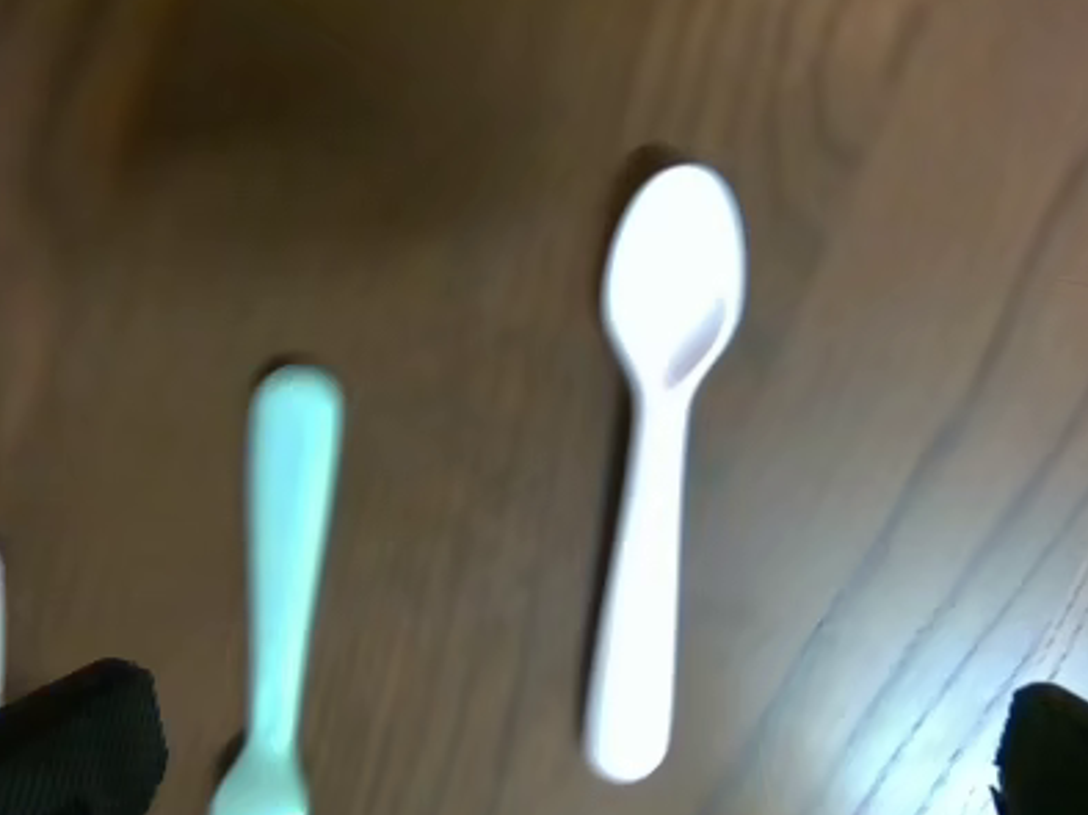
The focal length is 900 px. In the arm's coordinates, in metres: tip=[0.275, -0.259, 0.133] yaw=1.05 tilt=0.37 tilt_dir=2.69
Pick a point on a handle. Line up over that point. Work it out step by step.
Handle: at (639, 617)
Going straight down, the gripper lands at: (588, 514)
Offset right in the picture ≈ 0.014 m
Offset up in the picture ≈ -0.028 m
Picture right, in the arm's axes = (cos(yaw), sin(yaw)) = (cos(1.05), sin(1.05)) = (0.498, 0.867)
Picture up, in the arm's axes = (-sin(yaw), cos(yaw)) = (-0.867, 0.498)
Move = offset right × picture right + offset up × picture up = 0.014 × (0.498, 0.867) + (-0.028) × (-0.867, 0.498) = (0.031, -0.002) m
Target = tip + move = (0.275, -0.259) + (0.031, -0.002) = (0.306, -0.261) m
Length of the move = √(0.031² + (-0.002)²) = 0.031 m
Lined up already (within 0.02 m)? 0.031 ≥ 0.02, so no
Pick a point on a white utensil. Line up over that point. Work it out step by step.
White utensil: at (675, 272)
Going straight down, the gripper lands at: (588, 514)
Offset right in the picture ≈ 0.022 m
Offset up in the picture ≈ 0.062 m
Picture right, in the arm's axes = (cos(yaw), sin(yaw)) = (cos(1.05), sin(1.05)) = (0.498, 0.867)
Picture up, in the arm's axes = (-sin(yaw), cos(yaw)) = (-0.867, 0.498)
Move = offset right × picture right + offset up × picture up = 0.022 × (0.498, 0.867) + 0.062 × (-0.867, 0.498) = (-0.043, 0.050) m
Target = tip + move = (0.275, -0.259) + (-0.043, 0.050) = (0.232, -0.209) m
Length of the move = √((-0.043)² + 0.050²) = 0.066 m
Lined up already (within 0.02 m)? 0.066 ≥ 0.02, so no
